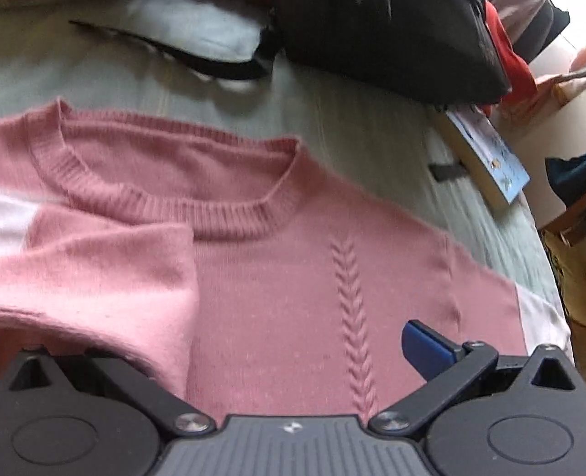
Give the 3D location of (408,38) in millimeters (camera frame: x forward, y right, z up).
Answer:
(296, 120, 208)

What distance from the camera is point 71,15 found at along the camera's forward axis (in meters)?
0.239

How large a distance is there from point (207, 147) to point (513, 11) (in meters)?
1.782

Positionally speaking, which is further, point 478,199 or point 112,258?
point 478,199

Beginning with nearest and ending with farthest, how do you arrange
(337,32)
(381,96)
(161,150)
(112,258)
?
(112,258), (161,150), (337,32), (381,96)

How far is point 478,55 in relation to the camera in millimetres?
326

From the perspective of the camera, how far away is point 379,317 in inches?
9.28

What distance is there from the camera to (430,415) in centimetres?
6.1

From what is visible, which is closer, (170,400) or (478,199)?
(170,400)

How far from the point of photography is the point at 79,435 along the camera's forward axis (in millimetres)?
48

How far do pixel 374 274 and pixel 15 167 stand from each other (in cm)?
26.4

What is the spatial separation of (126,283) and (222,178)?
0.115 m

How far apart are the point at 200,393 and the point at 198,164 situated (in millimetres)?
148

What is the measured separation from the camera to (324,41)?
0.325 m

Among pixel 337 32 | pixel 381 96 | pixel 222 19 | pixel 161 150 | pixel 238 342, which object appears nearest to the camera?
pixel 238 342

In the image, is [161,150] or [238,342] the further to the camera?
[161,150]

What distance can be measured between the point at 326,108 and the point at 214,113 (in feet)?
0.448

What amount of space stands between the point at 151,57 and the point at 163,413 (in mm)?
302

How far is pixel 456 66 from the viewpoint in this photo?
34.0cm

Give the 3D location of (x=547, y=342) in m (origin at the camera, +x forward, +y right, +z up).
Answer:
(0.395, 0.391, -0.158)

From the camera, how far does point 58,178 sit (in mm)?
167

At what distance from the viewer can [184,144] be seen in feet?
0.741

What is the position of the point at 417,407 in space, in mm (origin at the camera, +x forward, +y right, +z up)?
(64, 27, -37)
